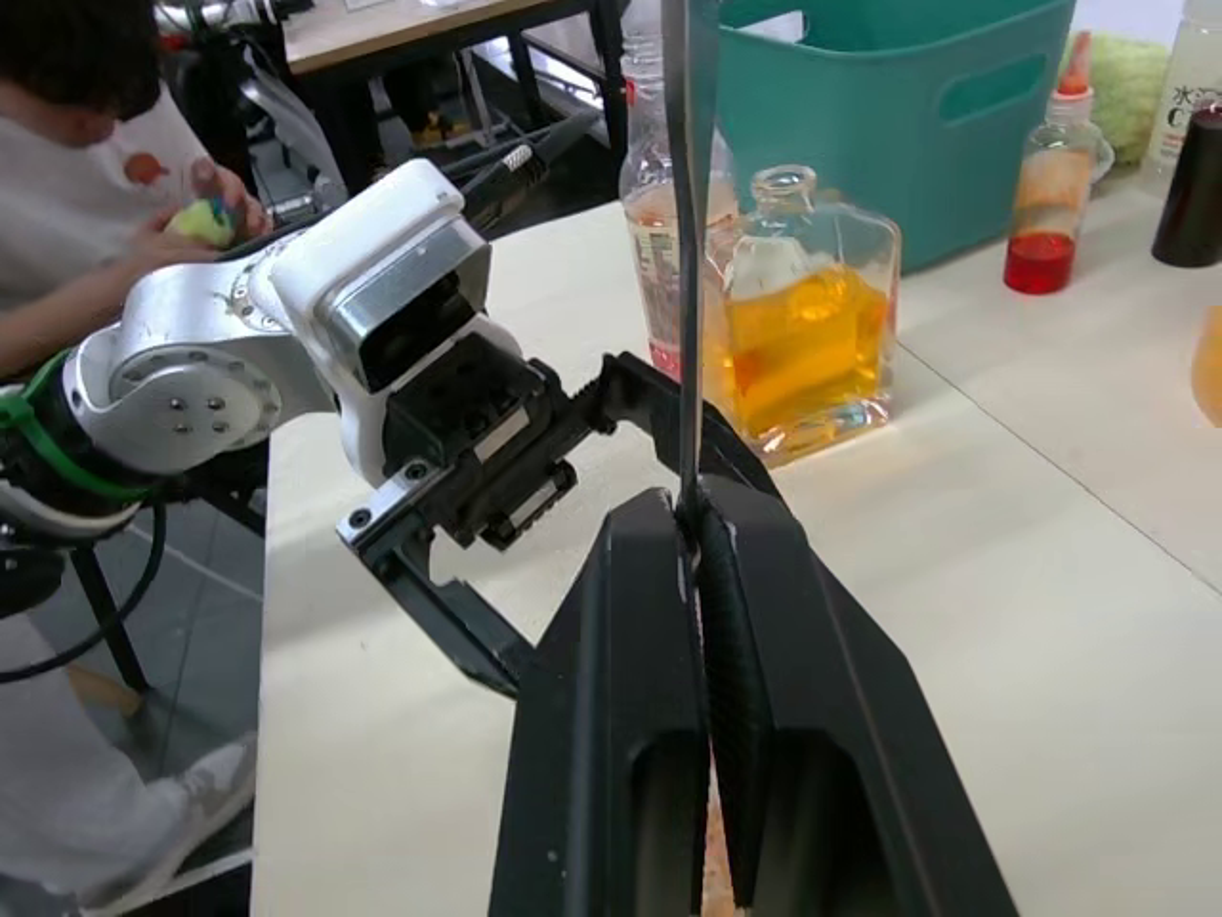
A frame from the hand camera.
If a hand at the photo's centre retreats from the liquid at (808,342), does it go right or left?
left

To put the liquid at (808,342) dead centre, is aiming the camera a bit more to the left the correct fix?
no

